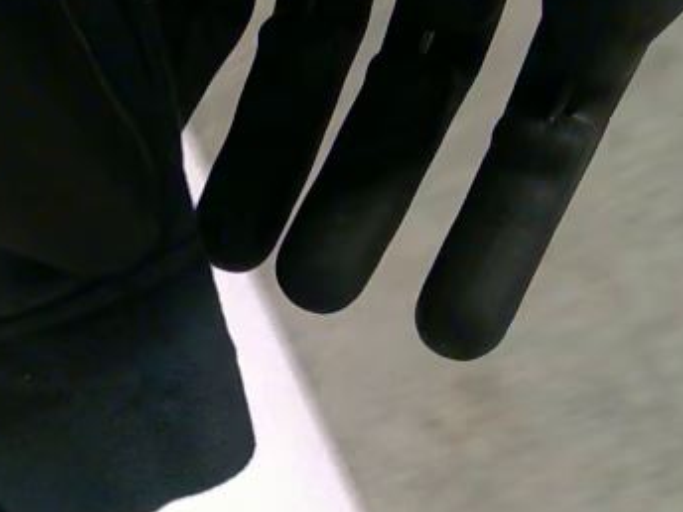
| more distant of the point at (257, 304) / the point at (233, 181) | The point at (257, 304). |
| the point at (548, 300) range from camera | 71.3 cm. |
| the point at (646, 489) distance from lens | 69.7 cm. |
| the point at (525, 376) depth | 72.3 cm. |
